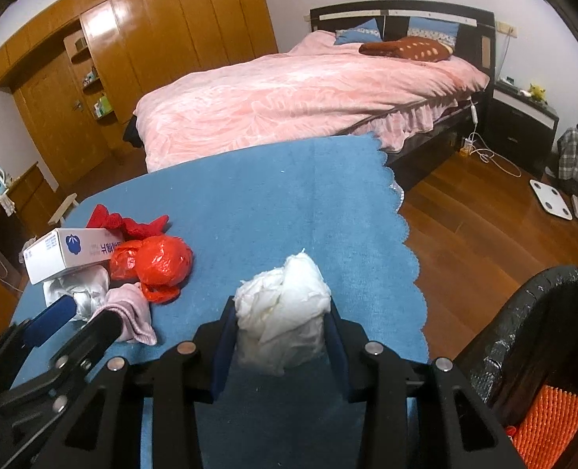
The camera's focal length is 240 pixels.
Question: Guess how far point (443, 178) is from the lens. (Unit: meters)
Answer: 0.976 meters

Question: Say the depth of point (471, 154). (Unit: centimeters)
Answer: 109.6 centimeters

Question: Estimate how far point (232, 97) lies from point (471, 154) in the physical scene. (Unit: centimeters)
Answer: 138.1 centimeters

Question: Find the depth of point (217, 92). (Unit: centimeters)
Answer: 52.5 centimeters

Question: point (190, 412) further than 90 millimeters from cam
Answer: nope

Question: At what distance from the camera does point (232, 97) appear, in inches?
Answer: 20.0 inches

